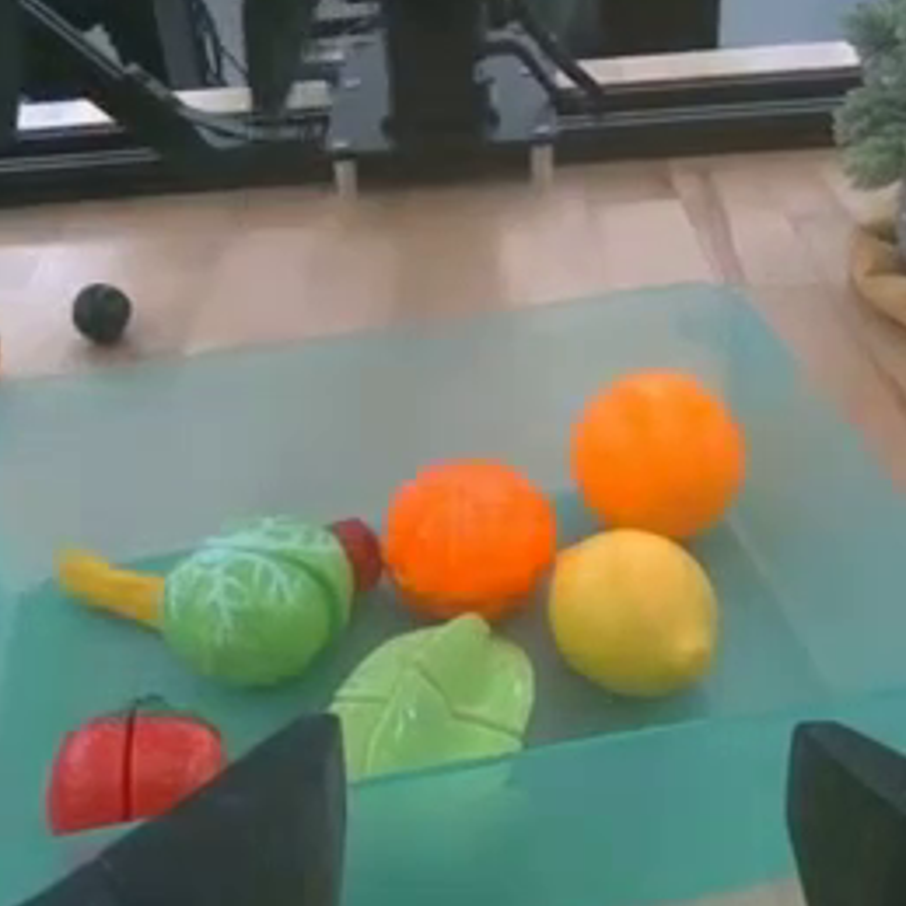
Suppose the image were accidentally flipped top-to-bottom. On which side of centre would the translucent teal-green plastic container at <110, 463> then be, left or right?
left
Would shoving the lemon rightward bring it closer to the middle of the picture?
no
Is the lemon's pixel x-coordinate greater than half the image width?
yes
